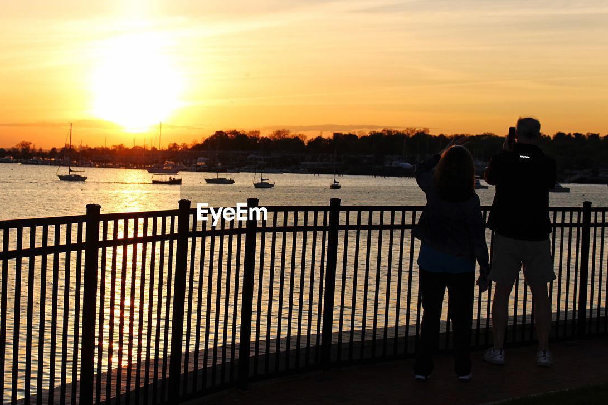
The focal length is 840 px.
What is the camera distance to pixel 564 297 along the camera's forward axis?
28.3 metres

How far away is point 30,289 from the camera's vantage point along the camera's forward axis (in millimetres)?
4524

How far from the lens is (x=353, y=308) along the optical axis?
24.0 feet

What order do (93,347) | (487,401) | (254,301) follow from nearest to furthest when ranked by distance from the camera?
1. (93,347)
2. (487,401)
3. (254,301)

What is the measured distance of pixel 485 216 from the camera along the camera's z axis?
7.91 metres

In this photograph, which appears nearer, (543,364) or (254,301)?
(543,364)

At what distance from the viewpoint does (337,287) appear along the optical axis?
3031 cm

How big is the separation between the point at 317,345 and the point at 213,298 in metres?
13.8

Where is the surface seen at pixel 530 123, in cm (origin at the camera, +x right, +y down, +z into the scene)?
(191, -66, 711)

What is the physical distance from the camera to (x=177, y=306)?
19.4ft

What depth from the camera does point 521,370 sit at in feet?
24.3

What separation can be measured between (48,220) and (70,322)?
17.9 m

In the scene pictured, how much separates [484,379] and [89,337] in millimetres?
3484

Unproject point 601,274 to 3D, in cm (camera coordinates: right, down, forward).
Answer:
(334, 82, 949)

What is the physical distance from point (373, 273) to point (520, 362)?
2846 cm

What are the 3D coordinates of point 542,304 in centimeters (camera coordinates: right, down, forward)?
(209, 89, 737)

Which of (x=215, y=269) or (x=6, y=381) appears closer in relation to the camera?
(x=6, y=381)

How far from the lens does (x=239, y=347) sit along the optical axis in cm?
683

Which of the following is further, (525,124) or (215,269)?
(215,269)

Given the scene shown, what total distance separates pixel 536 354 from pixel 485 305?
63.3 ft

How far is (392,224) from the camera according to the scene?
24.2 feet

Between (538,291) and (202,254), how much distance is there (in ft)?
9.80

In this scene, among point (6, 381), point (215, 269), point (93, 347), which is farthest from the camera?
point (215, 269)
